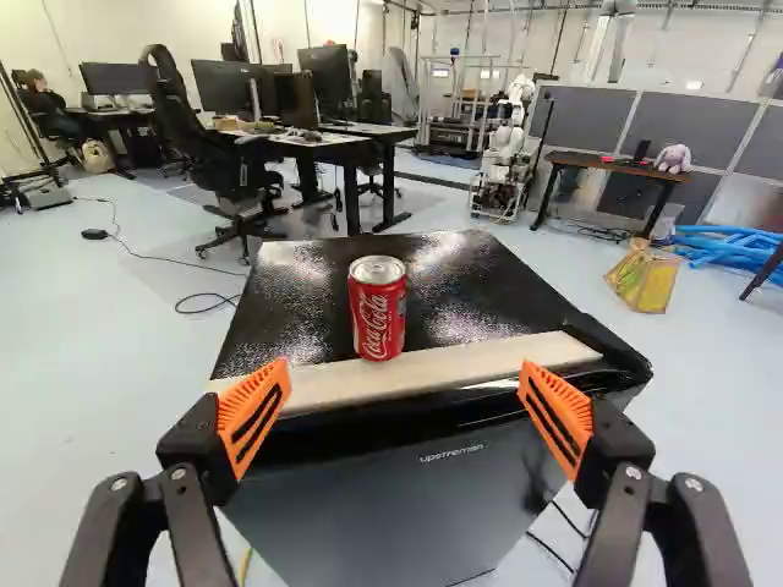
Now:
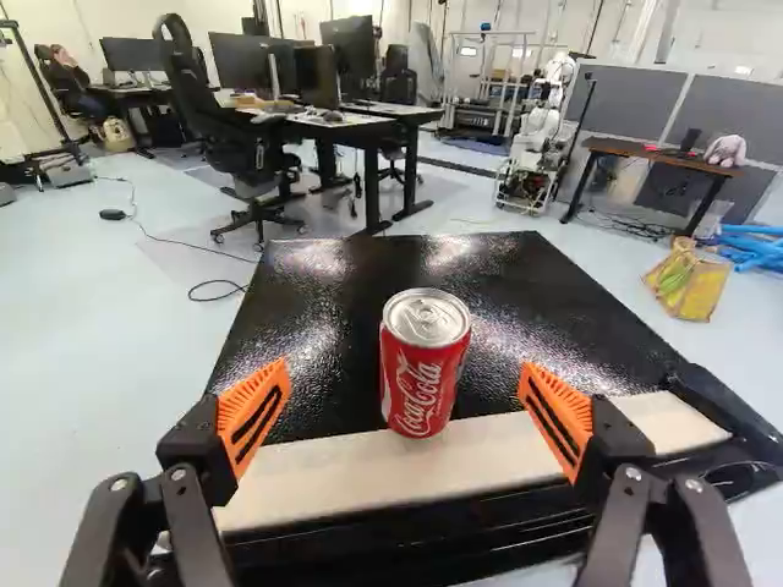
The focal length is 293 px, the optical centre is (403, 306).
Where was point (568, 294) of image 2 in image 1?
[503, 272]
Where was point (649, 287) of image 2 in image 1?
[610, 285]
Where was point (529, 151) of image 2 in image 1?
[497, 164]
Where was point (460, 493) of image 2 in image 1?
[407, 390]
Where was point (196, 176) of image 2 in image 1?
[178, 195]
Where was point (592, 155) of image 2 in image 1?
[555, 168]
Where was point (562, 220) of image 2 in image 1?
[532, 227]
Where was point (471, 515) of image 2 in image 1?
[414, 403]
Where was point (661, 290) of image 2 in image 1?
[621, 286]
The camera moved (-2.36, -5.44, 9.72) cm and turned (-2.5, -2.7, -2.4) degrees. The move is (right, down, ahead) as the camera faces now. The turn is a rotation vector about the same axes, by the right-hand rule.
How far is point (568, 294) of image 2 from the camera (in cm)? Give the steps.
In image 1: (503, 272)
Lens distortion: small
Corrected for the turn = (503, 272) rotated by (2.5, 2.7, 2.4) degrees = (521, 263)
Parallax in x = 521 - 568 = -47 px
Pixels from centre = 521 - 403 = 118 px
Depth = (focal length * move right - pixels from centre * move ahead) / parallax = (293 * (-2.36) - 118 * 9.72) / (-47) = (-691.48 - 1146.96) / (-47) = -1838.44 / (-47) = 39.1 cm
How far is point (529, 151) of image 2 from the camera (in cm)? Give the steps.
In image 1: (497, 164)
Lens distortion: small
Corrected for the turn = (497, 164) rotated by (2.5, 2.7, 2.4) degrees = (521, 150)
Parallax in x = 521 - 529 = -8 px, too small to triangulate
Estimated depth: about 258.7 cm
